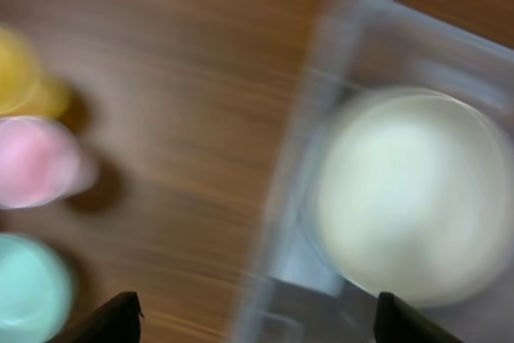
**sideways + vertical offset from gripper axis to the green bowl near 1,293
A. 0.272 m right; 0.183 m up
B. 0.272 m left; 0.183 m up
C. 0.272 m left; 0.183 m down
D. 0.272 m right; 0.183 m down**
C. 0.272 m left; 0.183 m down

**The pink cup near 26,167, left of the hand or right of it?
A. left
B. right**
A. left

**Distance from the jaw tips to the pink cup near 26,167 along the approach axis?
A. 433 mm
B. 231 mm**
B. 231 mm

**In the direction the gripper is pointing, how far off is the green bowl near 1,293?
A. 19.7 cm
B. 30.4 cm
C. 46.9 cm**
A. 19.7 cm

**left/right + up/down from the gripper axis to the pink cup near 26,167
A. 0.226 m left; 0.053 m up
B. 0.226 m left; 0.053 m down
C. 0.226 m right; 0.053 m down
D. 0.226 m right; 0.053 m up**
B. 0.226 m left; 0.053 m down

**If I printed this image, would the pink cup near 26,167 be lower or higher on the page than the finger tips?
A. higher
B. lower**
A. higher

